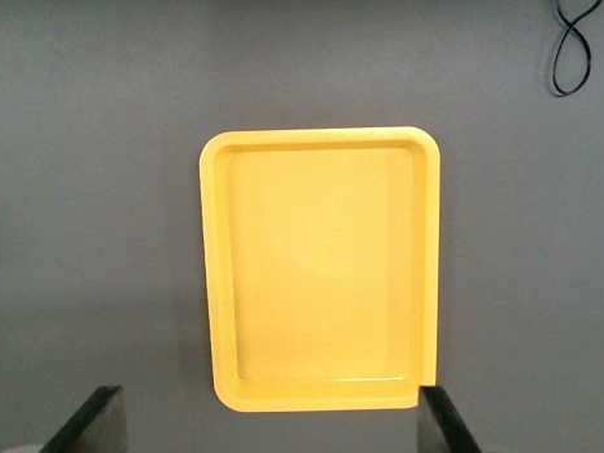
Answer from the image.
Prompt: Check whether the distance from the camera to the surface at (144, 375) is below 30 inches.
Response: yes

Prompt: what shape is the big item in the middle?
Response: it's a rectangle with rounded corners.

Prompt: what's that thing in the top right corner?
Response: a looped black cord or cable

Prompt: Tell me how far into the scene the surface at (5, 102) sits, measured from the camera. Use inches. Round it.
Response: approx. 22 inches

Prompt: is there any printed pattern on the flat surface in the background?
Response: no, it looks plain with no printed pattern.

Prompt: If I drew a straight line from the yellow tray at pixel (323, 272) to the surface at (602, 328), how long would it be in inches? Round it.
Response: approx. 14 inches

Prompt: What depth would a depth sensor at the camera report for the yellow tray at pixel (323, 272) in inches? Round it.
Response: approx. 24 inches

